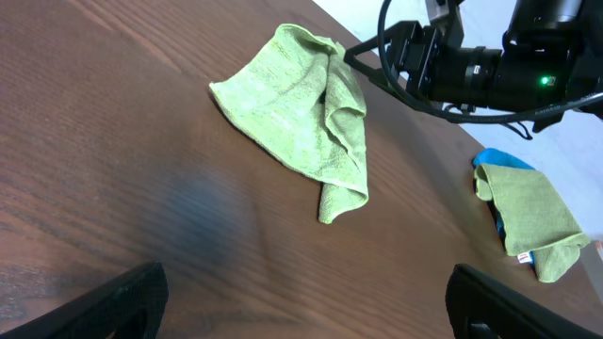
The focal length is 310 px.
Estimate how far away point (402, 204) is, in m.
0.420
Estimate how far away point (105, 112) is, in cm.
22.8
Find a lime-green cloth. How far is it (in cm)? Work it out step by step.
Location: (306, 128)
Opposite edges: (258, 53), (366, 171)
Span in pixels = sqrt((366 - 258)**2 + (171 - 53)**2) = 160 px
True span ~ 18.8 cm
Depth = focal length * true span / span in pixels = 310 * 18.8 / 160 = 36.4 cm
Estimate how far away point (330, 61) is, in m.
0.410
